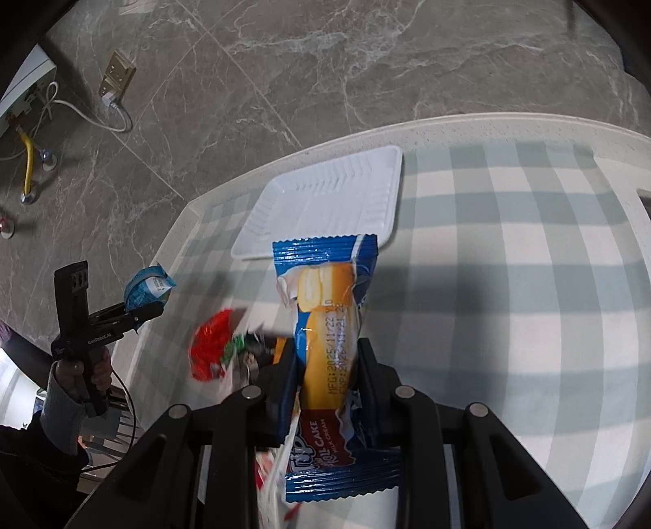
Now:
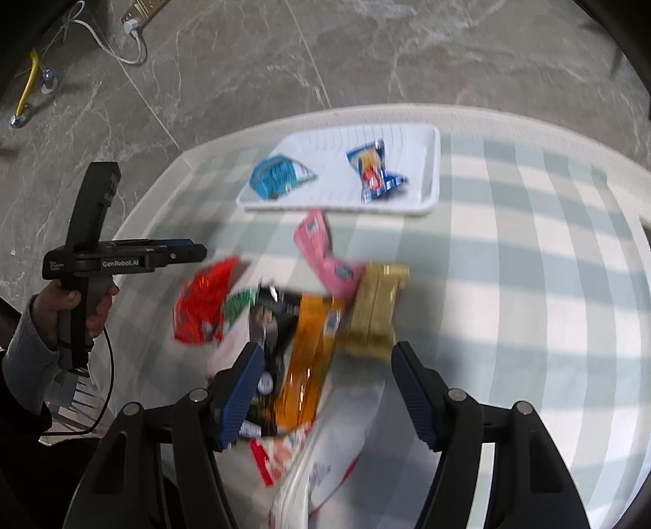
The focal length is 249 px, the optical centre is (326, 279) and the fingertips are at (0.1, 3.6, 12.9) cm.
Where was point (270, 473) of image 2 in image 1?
[262, 479]
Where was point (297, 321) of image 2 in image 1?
[273, 360]
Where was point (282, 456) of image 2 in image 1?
[267, 466]
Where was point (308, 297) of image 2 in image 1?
[282, 339]
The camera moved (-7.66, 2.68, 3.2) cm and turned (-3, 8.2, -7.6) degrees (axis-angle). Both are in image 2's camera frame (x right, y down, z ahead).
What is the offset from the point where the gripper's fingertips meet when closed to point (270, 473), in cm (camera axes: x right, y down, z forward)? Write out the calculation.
Same point in image 1: (262, 479)
Lens distortion: too large to triangulate
Depth by eye ~ 16.1 cm
Right of the camera ~ -4.8 cm
Down from the camera ~ 16.7 cm
Offset = (right, down, depth) - fingertips = (-4.8, 16.7, 16.1) - (0.1, 3.6, 12.9) = (-4.9, 13.1, 3.2) cm
Between the fingers? no
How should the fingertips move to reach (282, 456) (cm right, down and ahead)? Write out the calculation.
Same point in image 1: (267, 466)
Lens distortion: too large to triangulate
Depth by eye ~ 16.3 cm
Right of the camera ~ -3.6 cm
Down from the camera ~ 14.5 cm
Offset = (right, down, depth) - fingertips = (-3.6, 14.5, 16.3) - (0.1, 3.6, 12.9) = (-3.7, 10.9, 3.4) cm
Between the fingers? no
